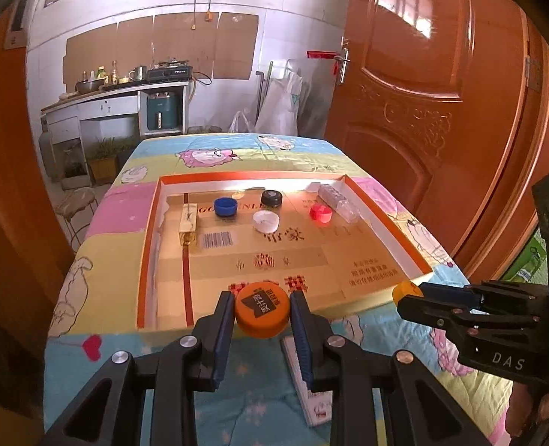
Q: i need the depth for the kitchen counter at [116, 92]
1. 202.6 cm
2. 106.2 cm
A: 2. 106.2 cm
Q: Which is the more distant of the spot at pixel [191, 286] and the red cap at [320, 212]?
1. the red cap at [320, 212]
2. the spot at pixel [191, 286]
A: 1. the red cap at [320, 212]
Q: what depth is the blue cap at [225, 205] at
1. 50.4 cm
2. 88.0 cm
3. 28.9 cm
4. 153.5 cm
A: 3. 28.9 cm
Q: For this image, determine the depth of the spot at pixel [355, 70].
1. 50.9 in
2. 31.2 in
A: 2. 31.2 in
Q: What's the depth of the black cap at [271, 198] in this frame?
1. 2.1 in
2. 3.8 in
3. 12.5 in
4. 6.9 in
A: 3. 12.5 in
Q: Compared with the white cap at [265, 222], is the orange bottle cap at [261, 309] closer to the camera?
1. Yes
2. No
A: 1. Yes
